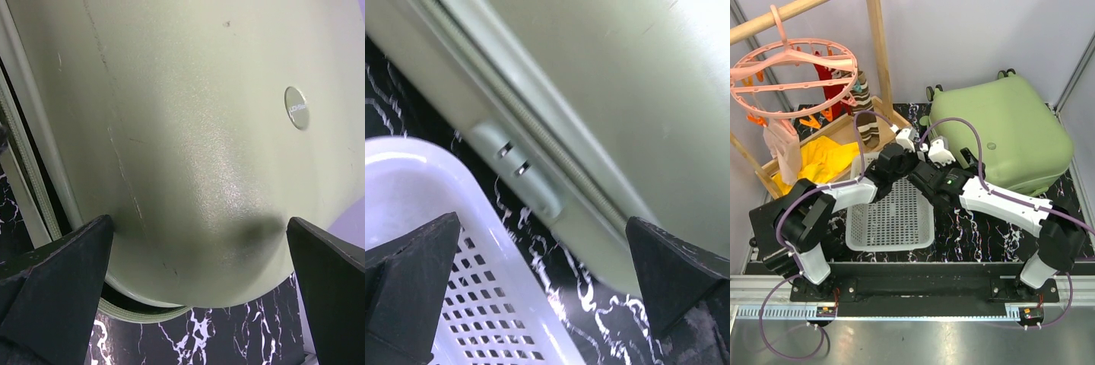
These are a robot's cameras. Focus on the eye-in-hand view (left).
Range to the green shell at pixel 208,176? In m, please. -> 0.131 m
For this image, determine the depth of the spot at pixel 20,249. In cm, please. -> 27.4 cm
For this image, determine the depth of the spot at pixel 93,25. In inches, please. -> 5.0 in
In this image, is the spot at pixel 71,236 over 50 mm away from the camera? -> yes
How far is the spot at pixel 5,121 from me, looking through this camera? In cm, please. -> 15.6 cm
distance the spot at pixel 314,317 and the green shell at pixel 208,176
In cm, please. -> 7.1 cm
